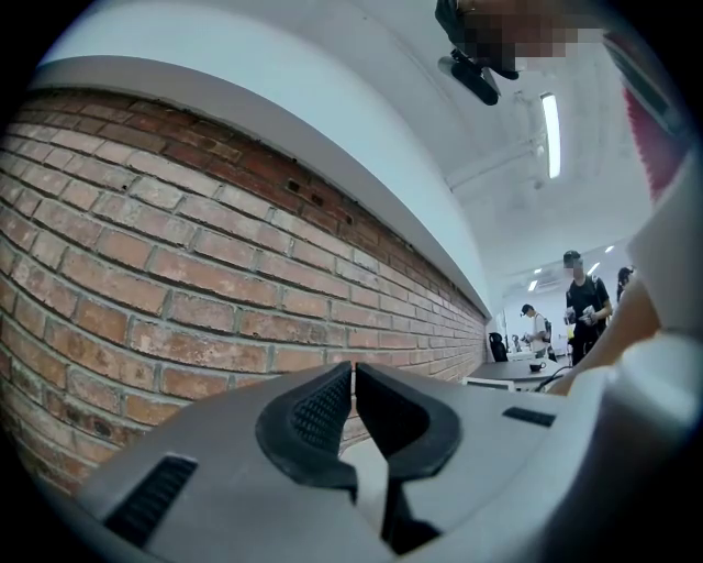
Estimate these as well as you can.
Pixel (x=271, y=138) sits 31.0 cm from the camera.
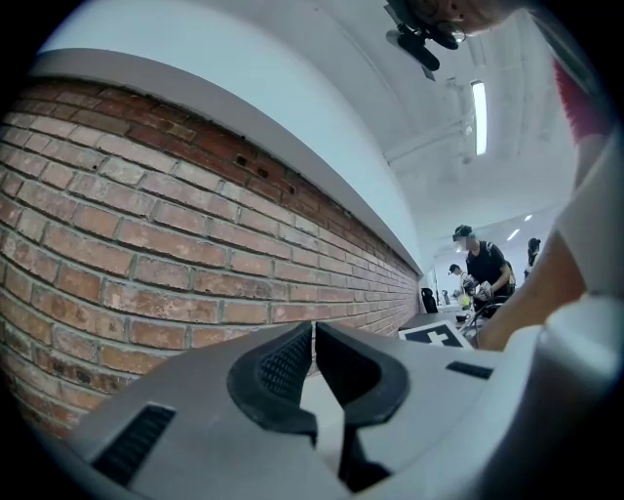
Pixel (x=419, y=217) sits 285.1 cm from the camera.
